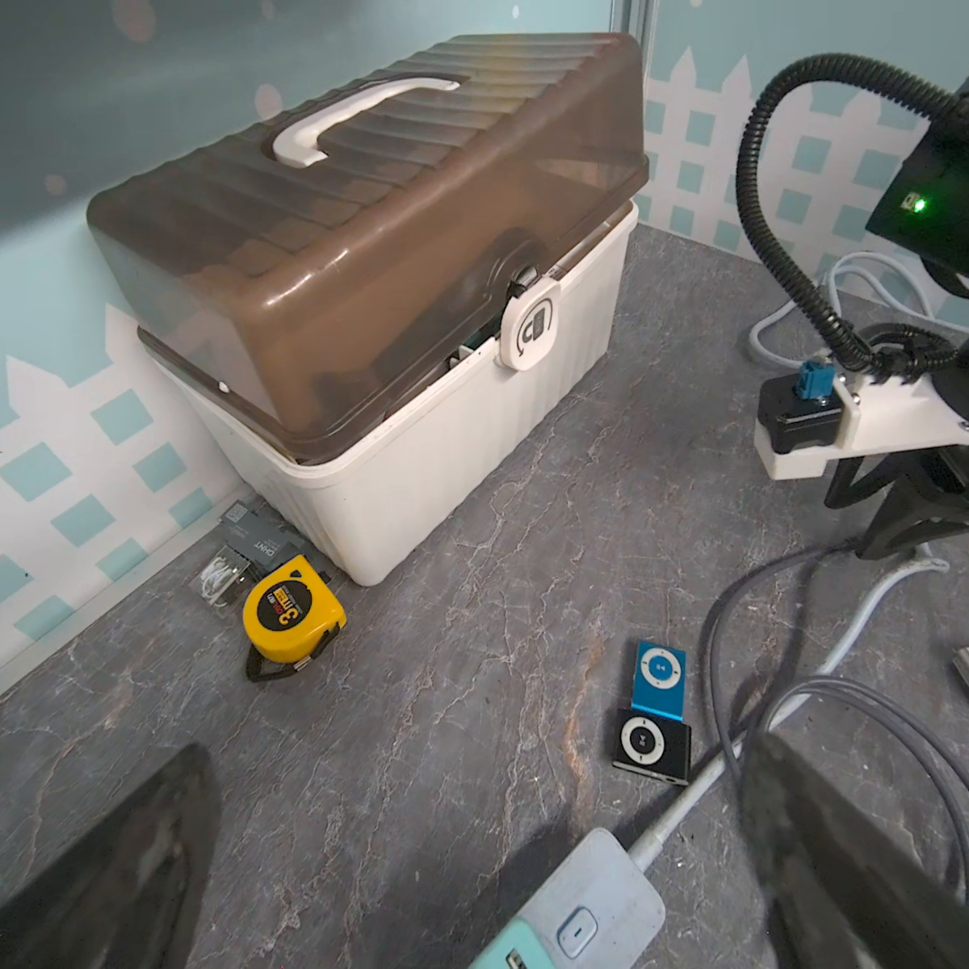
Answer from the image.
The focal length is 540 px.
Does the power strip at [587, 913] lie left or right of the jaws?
right
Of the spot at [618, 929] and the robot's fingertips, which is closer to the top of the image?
the robot's fingertips
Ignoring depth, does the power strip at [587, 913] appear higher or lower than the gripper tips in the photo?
lower
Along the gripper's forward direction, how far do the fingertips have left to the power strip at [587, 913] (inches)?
2.8 in
